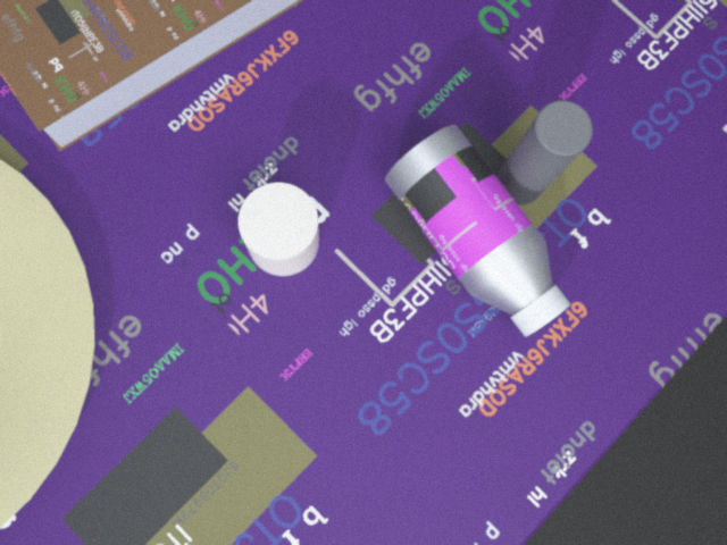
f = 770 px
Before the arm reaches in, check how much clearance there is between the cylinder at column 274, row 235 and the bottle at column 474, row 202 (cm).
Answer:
4.4
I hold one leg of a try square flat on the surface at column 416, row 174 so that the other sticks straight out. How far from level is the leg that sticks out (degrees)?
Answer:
53
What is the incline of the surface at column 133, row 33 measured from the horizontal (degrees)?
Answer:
0
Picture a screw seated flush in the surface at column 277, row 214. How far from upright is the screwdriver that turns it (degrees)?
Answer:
0
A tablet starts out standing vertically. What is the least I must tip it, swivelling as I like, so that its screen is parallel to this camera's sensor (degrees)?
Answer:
79
